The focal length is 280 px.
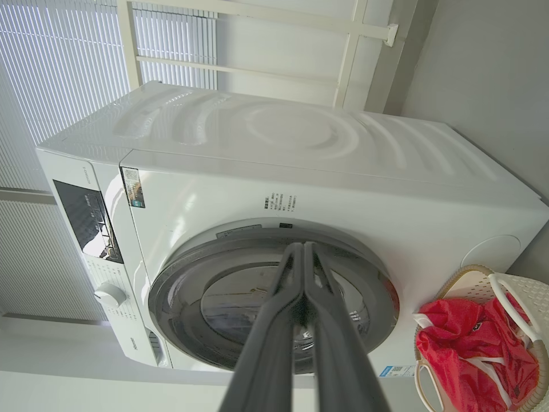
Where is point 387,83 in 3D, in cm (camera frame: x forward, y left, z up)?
(103.1, -42.5, 46.1)

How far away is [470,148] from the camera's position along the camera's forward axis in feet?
1.926

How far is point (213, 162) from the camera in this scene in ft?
1.422

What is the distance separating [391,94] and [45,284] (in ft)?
7.644

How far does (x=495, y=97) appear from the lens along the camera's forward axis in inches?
23.14

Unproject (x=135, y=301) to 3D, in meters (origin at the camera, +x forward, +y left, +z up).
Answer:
(0.595, 0.284, -0.195)

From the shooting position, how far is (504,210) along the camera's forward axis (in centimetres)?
41.7

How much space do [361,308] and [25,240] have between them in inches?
79.20

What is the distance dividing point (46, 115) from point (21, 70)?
0.194 meters

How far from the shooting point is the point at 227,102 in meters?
0.670

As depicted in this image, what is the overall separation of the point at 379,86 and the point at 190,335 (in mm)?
1073

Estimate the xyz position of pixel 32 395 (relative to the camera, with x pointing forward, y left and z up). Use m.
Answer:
(1.640, 1.395, -1.093)

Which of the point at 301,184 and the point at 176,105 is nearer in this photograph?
the point at 301,184

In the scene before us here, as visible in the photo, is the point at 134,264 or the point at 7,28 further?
the point at 7,28

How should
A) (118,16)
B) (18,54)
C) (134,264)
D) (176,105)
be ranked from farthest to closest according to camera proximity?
(18,54) → (118,16) → (176,105) → (134,264)

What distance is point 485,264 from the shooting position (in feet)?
1.589

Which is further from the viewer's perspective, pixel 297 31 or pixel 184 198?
pixel 297 31

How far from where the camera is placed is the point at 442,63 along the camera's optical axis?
802 mm

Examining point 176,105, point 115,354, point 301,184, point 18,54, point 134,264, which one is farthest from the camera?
point 115,354

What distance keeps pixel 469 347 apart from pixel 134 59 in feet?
4.355

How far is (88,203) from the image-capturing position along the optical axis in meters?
0.464

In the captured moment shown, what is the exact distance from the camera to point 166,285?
18.70 inches

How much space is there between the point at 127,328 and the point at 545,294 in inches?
31.54
